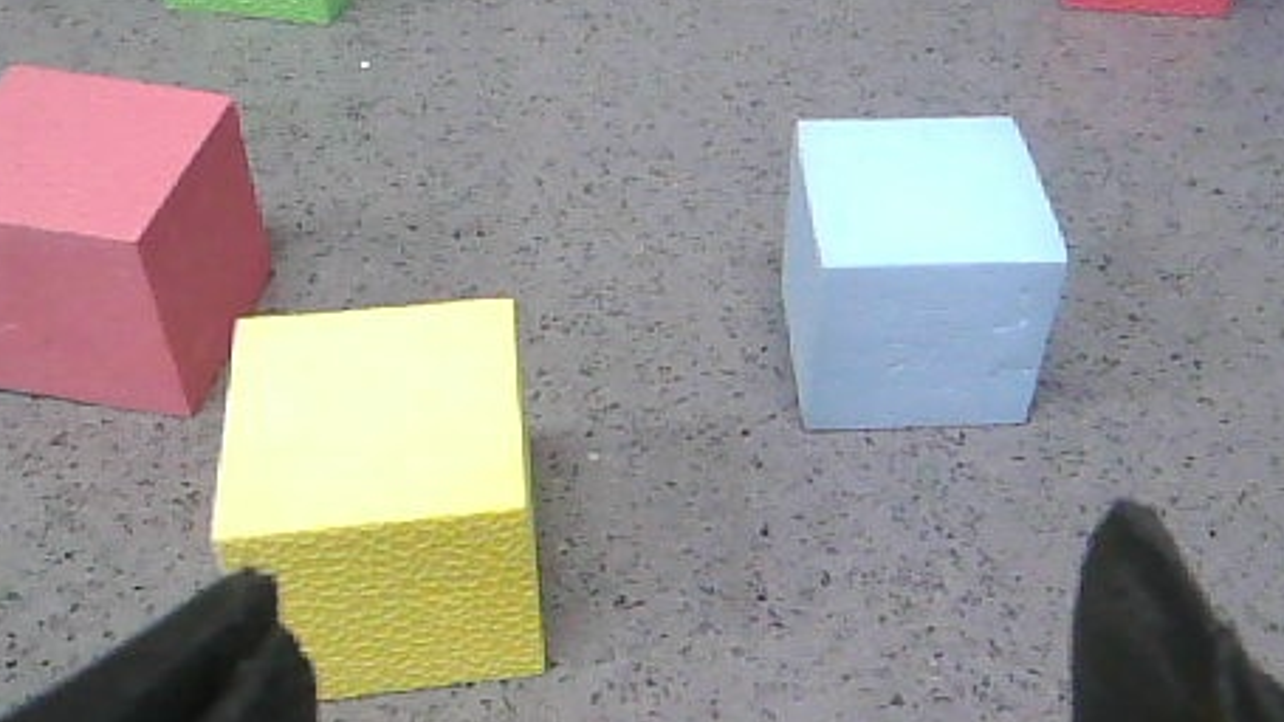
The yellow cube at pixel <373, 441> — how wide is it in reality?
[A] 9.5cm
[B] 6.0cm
[B] 6.0cm
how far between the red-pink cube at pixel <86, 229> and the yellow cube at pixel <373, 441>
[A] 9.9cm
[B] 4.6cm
[A] 9.9cm
